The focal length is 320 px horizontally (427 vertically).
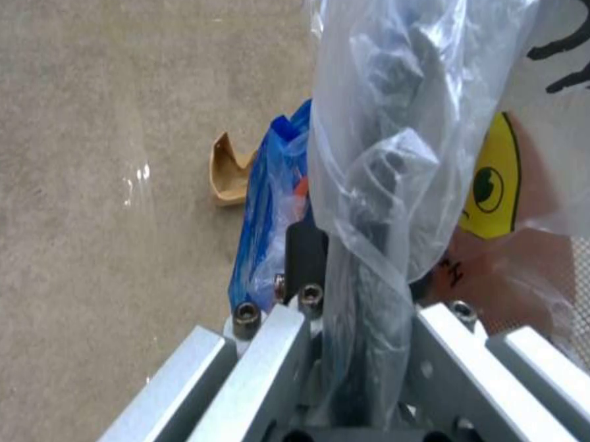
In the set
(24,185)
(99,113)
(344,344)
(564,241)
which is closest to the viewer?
(344,344)

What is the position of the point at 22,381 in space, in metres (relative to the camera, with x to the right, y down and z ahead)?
(-0.338, 0.149, 0.403)

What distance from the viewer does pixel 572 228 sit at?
17.2cm

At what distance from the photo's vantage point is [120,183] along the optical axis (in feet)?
1.764

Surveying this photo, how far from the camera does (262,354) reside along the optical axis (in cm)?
7.6

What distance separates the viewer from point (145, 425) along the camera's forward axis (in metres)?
0.060

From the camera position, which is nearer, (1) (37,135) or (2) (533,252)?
(2) (533,252)

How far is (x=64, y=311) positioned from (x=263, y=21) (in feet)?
2.046

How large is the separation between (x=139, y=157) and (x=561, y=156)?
0.577 metres

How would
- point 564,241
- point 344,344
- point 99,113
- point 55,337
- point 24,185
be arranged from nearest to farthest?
point 344,344, point 564,241, point 55,337, point 24,185, point 99,113

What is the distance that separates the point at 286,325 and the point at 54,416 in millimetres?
458

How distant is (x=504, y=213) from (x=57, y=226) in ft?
1.853

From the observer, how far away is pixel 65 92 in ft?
1.892

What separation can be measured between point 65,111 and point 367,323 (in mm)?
659

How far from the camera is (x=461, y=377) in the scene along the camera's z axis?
0.226ft

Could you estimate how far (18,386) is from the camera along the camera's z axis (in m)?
0.400

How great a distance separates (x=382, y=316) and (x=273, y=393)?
29mm

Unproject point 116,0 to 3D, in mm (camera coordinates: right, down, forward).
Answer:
(-386, -358, 693)

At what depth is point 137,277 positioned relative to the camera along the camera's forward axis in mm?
487

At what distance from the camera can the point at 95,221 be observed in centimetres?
50.4

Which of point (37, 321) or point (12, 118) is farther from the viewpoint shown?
point (12, 118)

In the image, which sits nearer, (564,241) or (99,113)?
(564,241)

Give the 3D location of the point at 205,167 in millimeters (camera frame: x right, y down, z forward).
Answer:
(-162, -74, 591)
